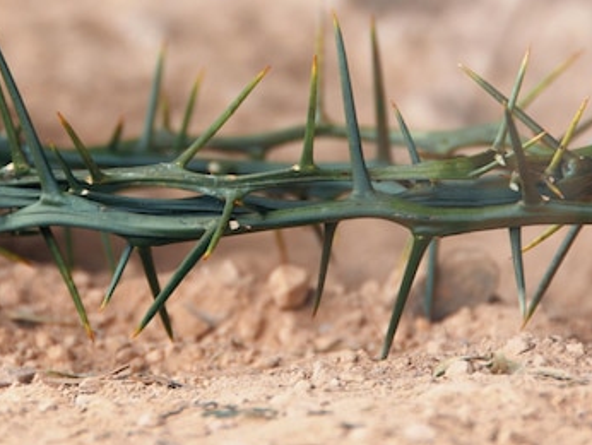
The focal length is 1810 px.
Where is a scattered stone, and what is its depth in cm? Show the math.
Location: (461, 281)
Opposite edges: (421, 308), (491, 259)
Apparent span = √((491 − 421)² + (308 − 259)²) = 85 px
Physical span ≈ 2.2 cm
Depth = focal length × physical span ÷ apparent span = 1810 × 2.2 ÷ 85 = 46.8 cm
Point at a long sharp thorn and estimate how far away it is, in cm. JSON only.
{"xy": [21, 113], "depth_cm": 39.0}
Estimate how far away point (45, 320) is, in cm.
48.0
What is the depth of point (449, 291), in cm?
47.3
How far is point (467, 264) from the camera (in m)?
0.477
